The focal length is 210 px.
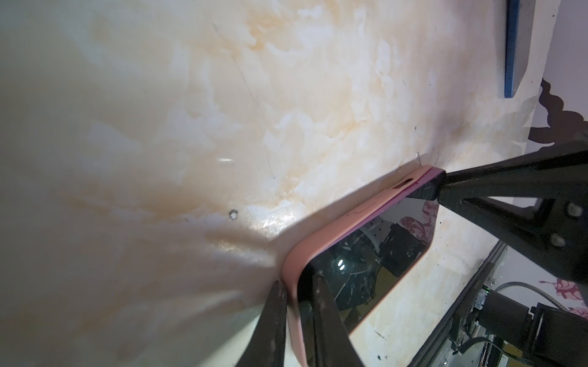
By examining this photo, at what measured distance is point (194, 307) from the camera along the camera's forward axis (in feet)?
0.247

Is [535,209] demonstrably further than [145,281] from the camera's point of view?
Yes

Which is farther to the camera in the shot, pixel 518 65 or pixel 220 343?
pixel 518 65

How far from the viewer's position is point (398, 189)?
13.2cm

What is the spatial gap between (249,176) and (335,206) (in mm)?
53

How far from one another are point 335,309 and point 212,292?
4.6cm

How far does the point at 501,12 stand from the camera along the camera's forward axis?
0.701 ft

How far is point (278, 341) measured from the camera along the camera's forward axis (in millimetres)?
64

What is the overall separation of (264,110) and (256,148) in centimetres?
1.4

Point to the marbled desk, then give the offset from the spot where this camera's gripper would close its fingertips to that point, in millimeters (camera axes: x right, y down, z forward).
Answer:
(223, 111), offset (-24, -71, -25)

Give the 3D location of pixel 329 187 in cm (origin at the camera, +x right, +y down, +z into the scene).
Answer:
(1.7, 0.6, 10.6)

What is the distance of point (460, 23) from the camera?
0.527 ft

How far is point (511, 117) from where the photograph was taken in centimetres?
32.9

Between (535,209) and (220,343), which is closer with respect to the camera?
(220,343)

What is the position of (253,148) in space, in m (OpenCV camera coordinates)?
(-0.017, -0.009, 0.078)

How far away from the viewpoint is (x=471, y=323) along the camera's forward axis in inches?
13.12

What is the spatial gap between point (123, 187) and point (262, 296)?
0.226 ft

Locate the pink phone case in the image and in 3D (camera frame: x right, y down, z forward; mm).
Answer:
(331, 230), at (17, 26, 104)

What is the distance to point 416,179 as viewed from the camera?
144 mm
